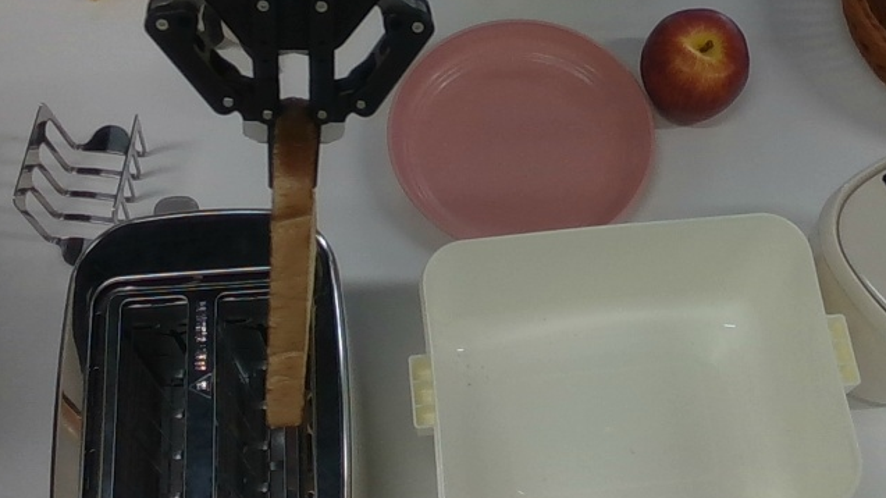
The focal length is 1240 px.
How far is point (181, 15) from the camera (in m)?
0.554
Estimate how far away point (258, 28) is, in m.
0.548
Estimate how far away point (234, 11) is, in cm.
54.9
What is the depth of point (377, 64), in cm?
57.3
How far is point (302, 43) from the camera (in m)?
0.563
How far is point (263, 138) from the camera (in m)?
0.592
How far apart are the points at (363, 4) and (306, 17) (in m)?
0.026
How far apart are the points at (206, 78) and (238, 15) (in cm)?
3.4
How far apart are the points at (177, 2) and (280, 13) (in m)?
0.046
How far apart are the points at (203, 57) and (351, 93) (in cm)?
7.0
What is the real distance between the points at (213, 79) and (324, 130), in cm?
5.9
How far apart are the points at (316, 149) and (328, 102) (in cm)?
2.7
